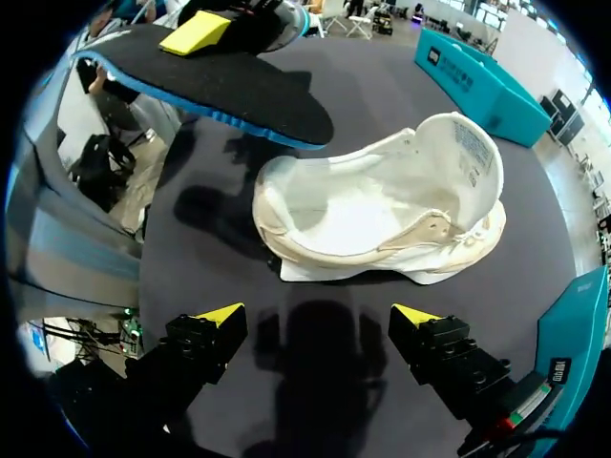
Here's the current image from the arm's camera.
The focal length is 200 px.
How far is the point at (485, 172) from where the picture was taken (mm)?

86 mm.

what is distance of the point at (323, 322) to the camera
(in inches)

7.6 in.

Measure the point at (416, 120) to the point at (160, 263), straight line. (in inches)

18.8 in.

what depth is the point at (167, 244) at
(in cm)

22.4 cm.

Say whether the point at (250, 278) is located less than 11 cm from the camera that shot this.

No.

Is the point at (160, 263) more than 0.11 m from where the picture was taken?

Yes.

